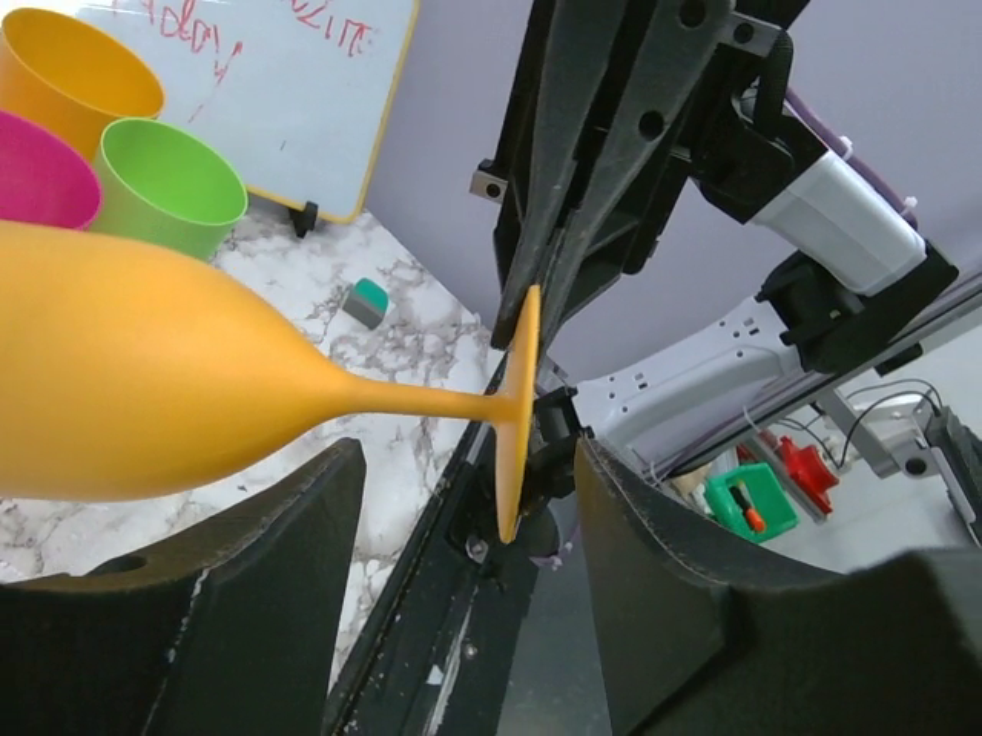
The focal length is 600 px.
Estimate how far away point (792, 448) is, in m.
1.494
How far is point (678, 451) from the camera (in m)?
0.913
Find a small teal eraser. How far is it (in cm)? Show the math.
Pixel: (365, 302)
Edge pixels: (348, 289), (384, 313)
Size in the image = sqrt((384 - 348)**2 + (313 - 289)**2) = 43 px
Real size ~ 4.6 cm
Depth = focal length * real size / size in the image = 600 * 4.6 / 43 = 64.2 cm
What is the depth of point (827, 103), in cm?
64.4
